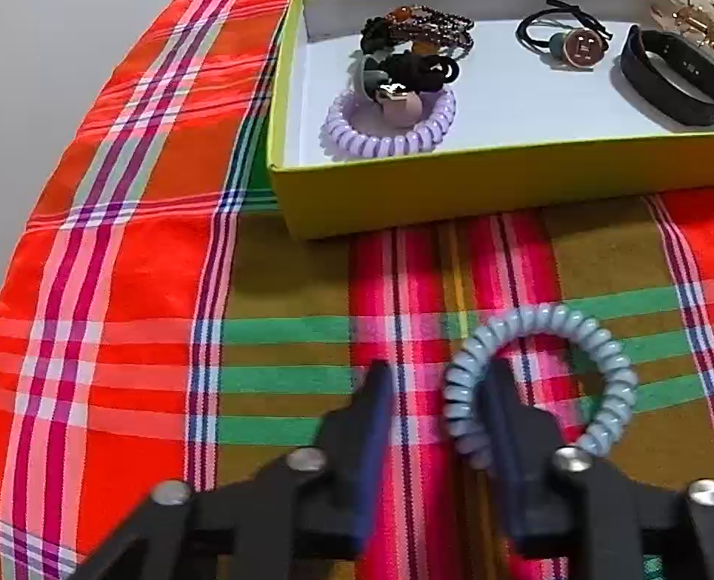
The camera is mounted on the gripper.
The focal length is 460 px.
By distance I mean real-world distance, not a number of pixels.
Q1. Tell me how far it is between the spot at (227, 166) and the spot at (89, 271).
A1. About 2.9 inches.

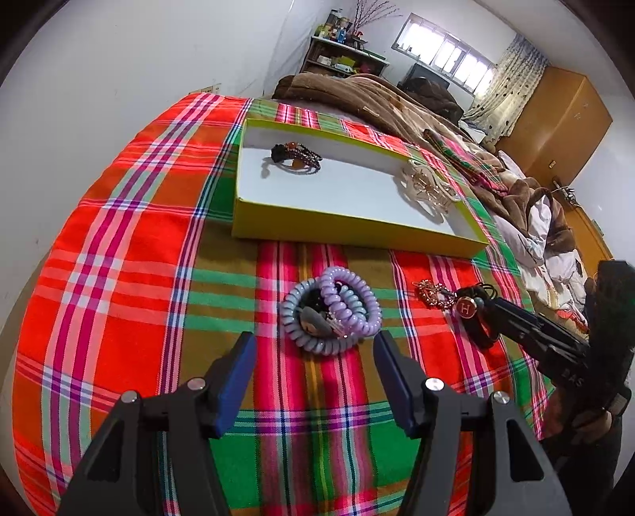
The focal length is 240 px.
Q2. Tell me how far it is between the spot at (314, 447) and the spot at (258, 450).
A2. About 1.2 inches.

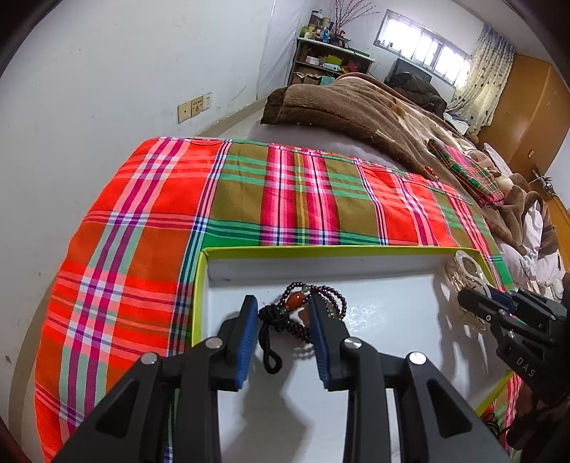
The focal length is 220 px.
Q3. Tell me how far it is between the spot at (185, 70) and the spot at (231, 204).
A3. About 36.2 inches.

